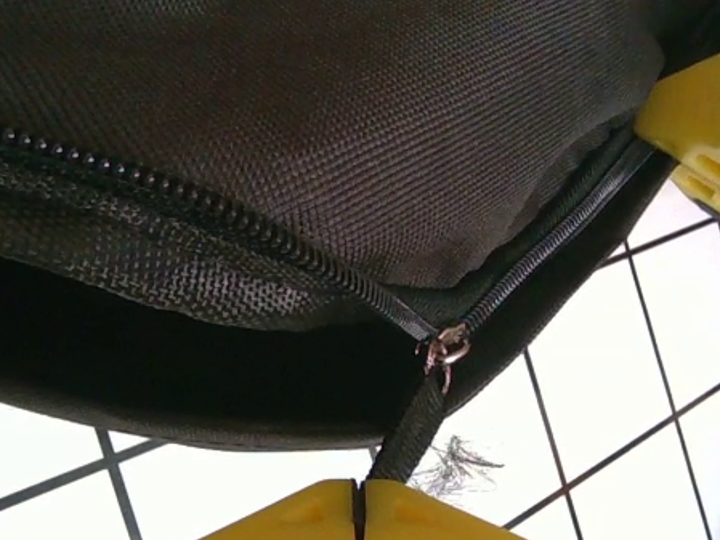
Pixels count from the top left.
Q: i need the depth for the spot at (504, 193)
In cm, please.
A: 12.2 cm
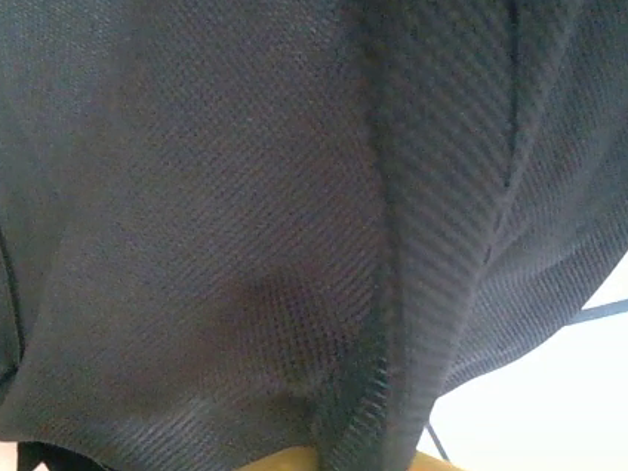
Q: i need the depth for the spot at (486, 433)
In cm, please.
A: 19.6 cm
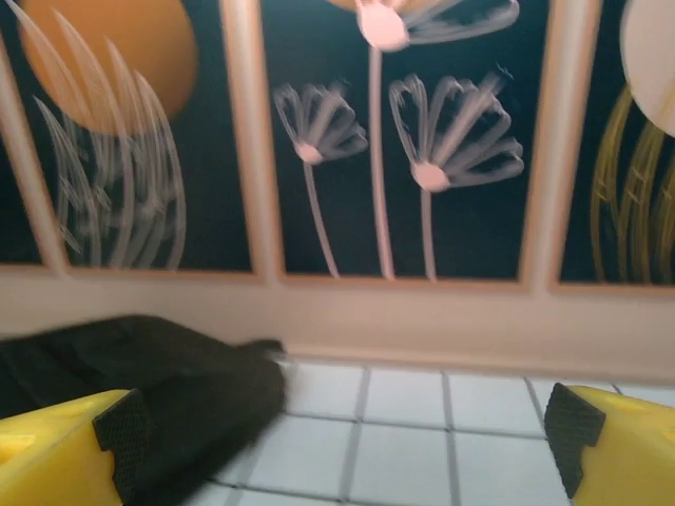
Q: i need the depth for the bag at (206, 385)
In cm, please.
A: 44.8 cm
